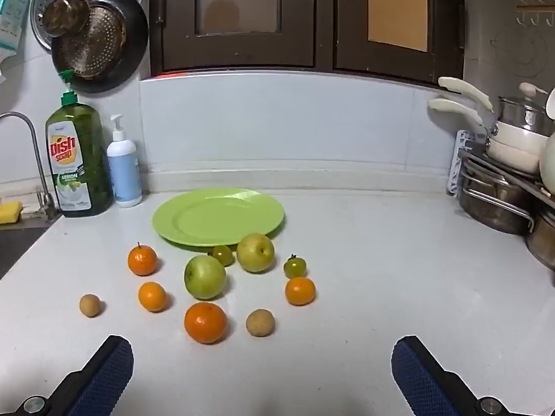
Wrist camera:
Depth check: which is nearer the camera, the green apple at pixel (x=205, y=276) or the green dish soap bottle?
The green apple.
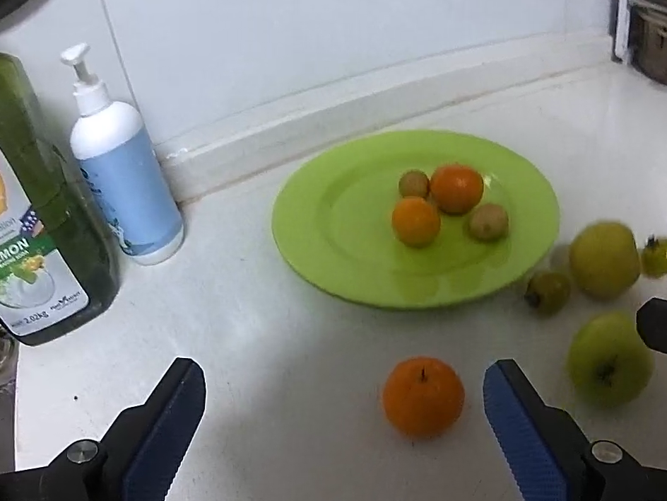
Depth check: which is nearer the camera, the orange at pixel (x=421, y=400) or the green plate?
The orange.
